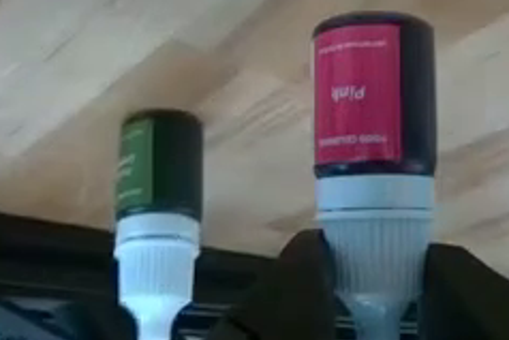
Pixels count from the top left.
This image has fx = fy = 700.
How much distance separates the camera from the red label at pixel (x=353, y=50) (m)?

0.098m

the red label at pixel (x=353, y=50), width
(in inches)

0.5in

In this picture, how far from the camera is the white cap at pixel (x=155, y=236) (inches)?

5.6in

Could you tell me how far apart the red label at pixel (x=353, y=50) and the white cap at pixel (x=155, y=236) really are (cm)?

6.7cm

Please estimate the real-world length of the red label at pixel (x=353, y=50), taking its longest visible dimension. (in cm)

1.9cm

